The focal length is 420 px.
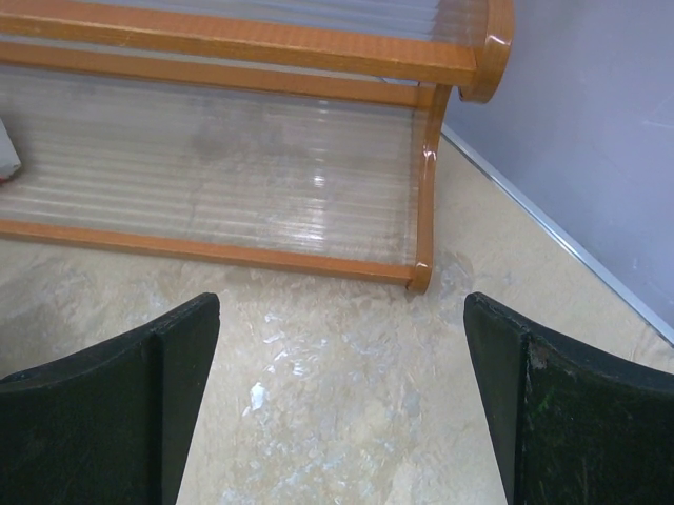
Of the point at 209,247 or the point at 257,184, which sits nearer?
the point at 209,247

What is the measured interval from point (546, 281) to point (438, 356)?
0.105 meters

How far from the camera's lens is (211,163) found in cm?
33.6

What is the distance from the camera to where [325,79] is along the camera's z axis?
1.147 ft

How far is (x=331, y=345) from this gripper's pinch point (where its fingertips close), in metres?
0.133

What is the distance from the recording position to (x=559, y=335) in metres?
0.102

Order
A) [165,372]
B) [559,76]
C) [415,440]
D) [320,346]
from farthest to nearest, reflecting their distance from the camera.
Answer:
[559,76]
[320,346]
[415,440]
[165,372]

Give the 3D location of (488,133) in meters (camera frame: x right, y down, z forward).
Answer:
(0.136, -0.118, 0.388)

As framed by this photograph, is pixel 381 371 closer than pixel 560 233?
Yes

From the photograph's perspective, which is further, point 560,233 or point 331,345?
point 560,233

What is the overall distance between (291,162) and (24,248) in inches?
8.08

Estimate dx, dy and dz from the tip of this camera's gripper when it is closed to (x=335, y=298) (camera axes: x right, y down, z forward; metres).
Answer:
(-0.005, 0.012, 0.141)

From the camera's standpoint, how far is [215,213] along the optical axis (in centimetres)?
31.6

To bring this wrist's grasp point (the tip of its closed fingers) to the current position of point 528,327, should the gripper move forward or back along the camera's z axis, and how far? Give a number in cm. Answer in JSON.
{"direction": "back", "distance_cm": 4.4}

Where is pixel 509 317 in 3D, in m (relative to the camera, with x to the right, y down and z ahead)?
(0.046, 0.016, 0.115)

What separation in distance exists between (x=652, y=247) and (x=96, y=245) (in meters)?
0.408

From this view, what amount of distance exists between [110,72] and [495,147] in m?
0.353

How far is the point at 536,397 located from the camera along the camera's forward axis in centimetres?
9.5

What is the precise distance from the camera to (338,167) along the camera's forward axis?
1.119 ft

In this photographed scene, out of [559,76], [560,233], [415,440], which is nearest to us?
[415,440]

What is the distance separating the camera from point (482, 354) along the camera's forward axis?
0.433 feet

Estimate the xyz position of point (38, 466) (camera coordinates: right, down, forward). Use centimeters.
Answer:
(-4.8, 3.2, 6.4)

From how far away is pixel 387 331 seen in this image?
0.282m

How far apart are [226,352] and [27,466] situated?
0.212 meters

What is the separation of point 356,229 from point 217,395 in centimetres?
15.1

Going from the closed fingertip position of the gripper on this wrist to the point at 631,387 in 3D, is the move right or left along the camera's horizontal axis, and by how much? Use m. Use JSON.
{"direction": "right", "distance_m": 0.047}

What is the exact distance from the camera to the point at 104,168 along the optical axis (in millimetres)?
327
